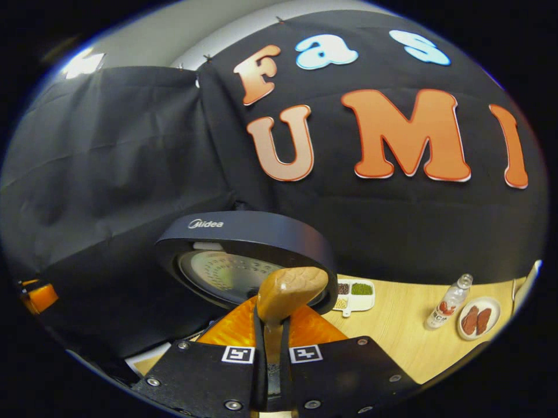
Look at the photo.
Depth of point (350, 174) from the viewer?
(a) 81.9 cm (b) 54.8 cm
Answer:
b
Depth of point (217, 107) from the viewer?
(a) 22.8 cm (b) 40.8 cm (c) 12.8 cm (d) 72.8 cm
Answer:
d
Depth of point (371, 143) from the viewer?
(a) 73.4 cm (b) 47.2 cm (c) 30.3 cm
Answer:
b
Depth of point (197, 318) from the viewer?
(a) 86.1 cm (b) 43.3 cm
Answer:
a
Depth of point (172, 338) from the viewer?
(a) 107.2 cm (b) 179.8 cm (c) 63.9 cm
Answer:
c
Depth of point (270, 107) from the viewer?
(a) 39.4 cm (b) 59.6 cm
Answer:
b
